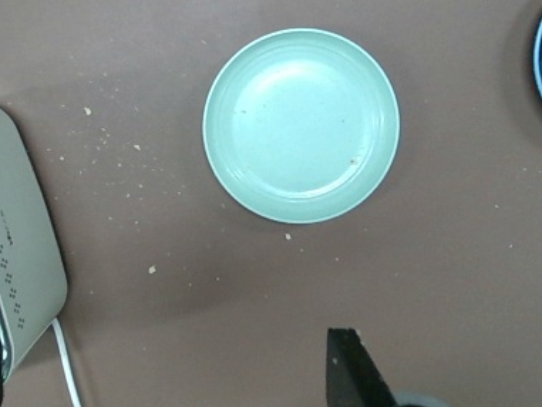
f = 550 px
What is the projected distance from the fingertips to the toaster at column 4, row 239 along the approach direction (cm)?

29.9

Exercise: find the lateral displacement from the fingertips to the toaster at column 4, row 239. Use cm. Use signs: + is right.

-15.7

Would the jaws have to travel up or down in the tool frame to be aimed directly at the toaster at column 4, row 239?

down

